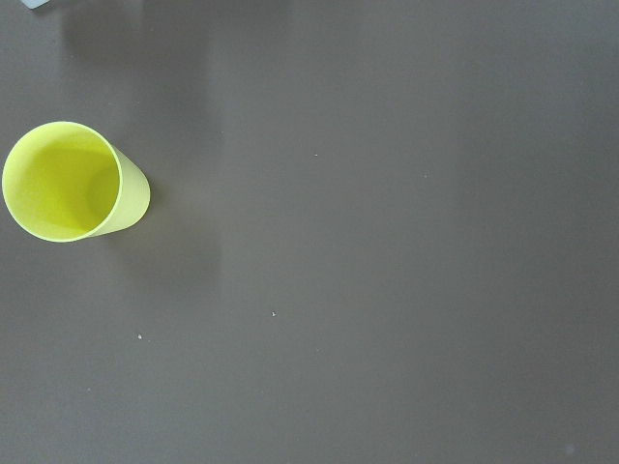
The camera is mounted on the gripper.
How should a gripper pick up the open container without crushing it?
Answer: Grip its sides gently
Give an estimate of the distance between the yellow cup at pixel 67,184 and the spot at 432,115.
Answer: 28.6cm
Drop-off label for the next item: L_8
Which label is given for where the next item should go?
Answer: L_8
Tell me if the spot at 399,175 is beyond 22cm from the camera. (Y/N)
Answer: Y
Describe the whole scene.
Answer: A yellow cup sits on the left side of a plain dark grey surface, with its open end visible. A small part of a pale object shows at the top left edge. The rest of the surface is mostly empty, apart from a few tiny specks.
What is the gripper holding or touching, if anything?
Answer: Nothing that can be seen
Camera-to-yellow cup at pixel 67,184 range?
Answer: 33.2cm
